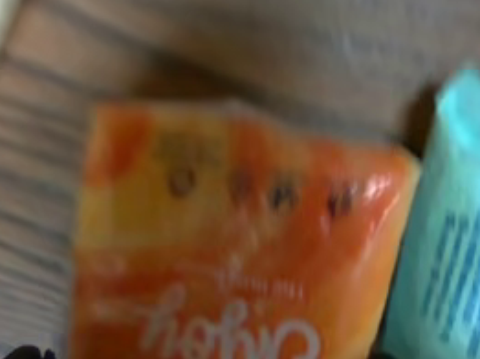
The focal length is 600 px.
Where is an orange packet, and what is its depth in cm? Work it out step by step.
Position in the image: (244, 213)
Edges: (75, 294), (375, 327)
Size in pixels = √((375 − 75)² + (327 − 294)²) = 302 px
Real size ≈ 4.4 cm
Depth = focal length × real size ÷ size in pixels = 600 × 4.4 ÷ 302 = 8.7 cm
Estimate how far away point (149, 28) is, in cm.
11.4
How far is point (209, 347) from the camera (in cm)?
8.5
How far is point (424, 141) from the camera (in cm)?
11.4
